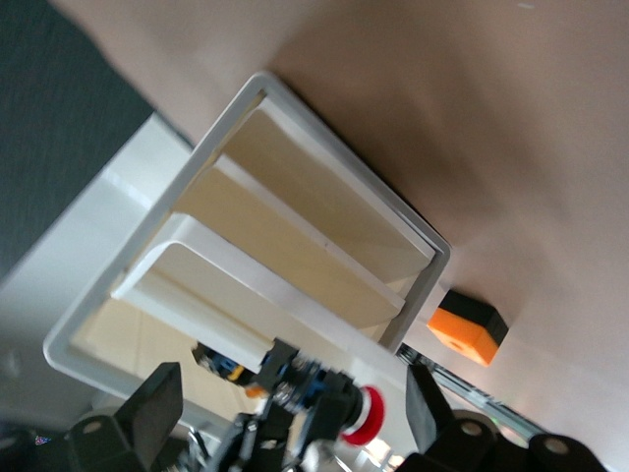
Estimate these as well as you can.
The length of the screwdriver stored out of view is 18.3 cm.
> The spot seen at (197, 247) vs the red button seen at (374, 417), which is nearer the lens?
the spot seen at (197, 247)
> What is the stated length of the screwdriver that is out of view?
The stated length of the screwdriver is 18.3 cm.
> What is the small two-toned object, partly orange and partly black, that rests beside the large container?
It is a small block.
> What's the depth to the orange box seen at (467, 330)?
52.0 centimeters
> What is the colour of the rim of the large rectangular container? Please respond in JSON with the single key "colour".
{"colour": "grey"}
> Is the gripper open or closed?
It is open.
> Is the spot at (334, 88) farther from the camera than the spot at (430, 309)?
no
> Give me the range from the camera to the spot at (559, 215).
26.7 centimeters
